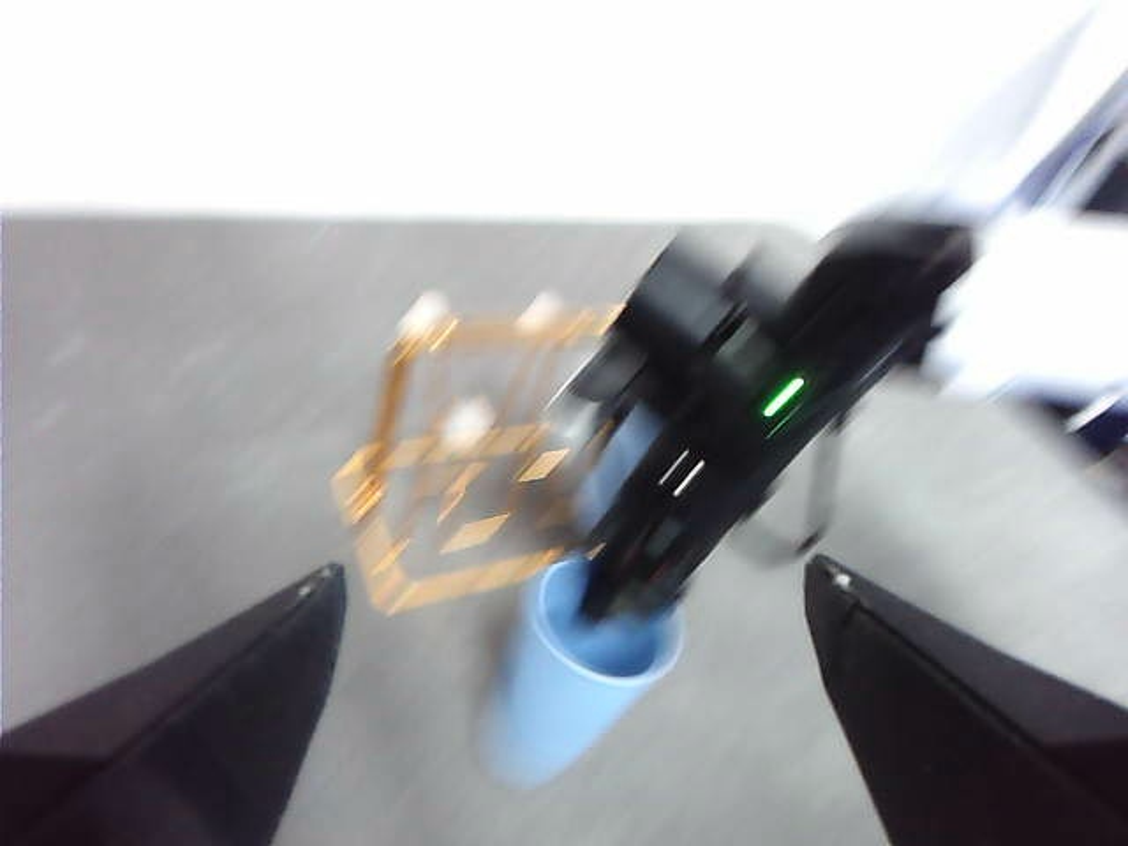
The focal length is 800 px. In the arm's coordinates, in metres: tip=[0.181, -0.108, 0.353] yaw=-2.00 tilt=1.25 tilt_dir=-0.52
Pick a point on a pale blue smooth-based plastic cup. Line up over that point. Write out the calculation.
Pale blue smooth-based plastic cup: at (573, 670)
Where the gripper would land: below the picture
Offset right in the picture: about 0.062 m
Offset up in the picture: about 0.136 m
Picture right, in the arm's axes = (cos(yaw), sin(yaw)) = (cos(-2.00), sin(-2.00)) = (-0.416, -0.909)
Picture up, in the arm's axes = (-sin(yaw), cos(yaw)) = (0.909, -0.416)
Move = offset right * picture right + offset up * picture up = 0.062 * (-0.416, -0.909) + 0.136 * (0.909, -0.416) = (0.098, -0.113) m
New position = tip + move = (0.181, -0.108) + (0.098, -0.113) = (0.279, -0.221) m
Distance to move = sqrt(0.098^2 + (-0.113)^2) = 0.150 m
Lined up to begin with (within 0.02 m)? 0.150 >= 0.02, so no
